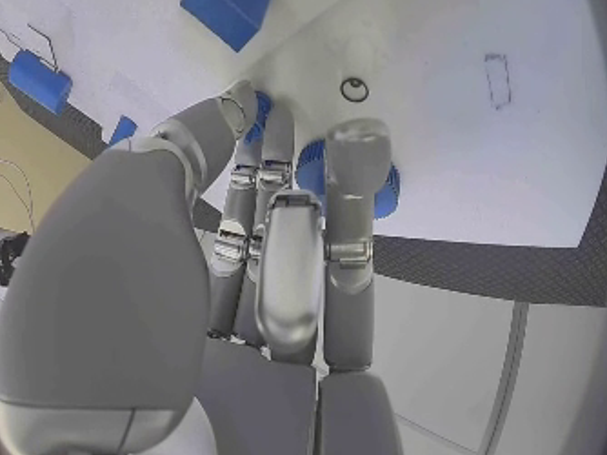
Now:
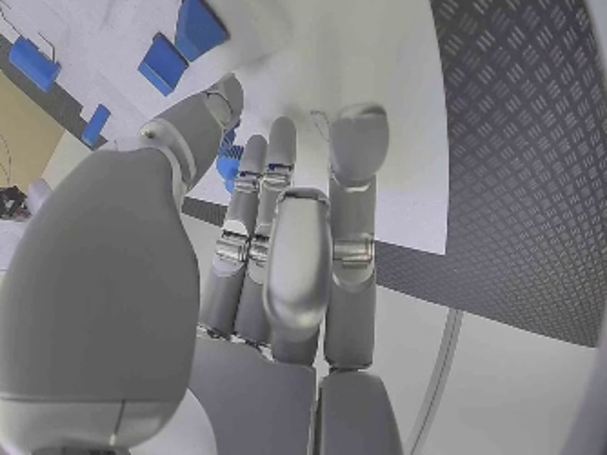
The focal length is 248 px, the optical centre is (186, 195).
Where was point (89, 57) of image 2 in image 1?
[101, 50]
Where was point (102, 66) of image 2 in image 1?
[119, 58]
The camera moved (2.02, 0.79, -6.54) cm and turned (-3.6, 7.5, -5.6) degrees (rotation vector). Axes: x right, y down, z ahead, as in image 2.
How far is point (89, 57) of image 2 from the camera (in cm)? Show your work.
Same point in image 1: (101, 50)
Lens distortion: too large to triangulate
Depth ≈ 19.9 cm
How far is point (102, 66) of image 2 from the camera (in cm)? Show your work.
Same point in image 1: (119, 58)
Lens distortion: too large to triangulate
Depth ≈ 19.9 cm
